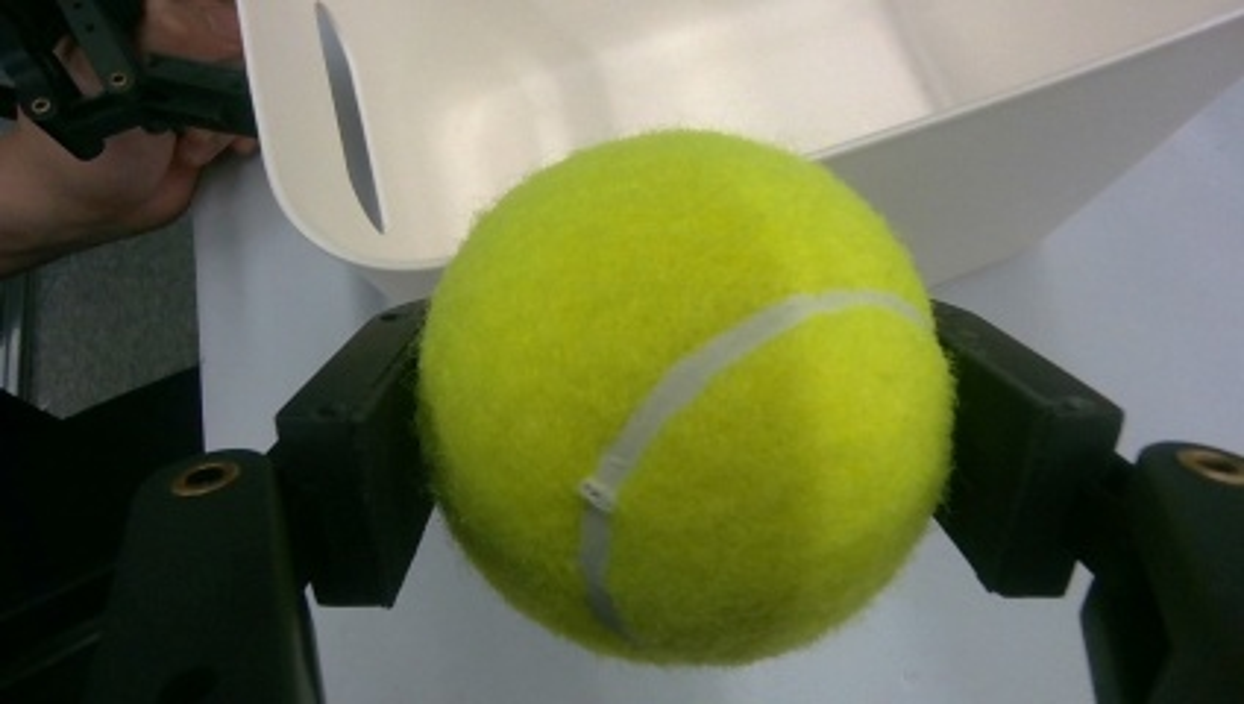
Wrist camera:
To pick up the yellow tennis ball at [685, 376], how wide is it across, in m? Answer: 0.064 metres
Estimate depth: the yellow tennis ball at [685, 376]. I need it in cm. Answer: 6.3 centimetres
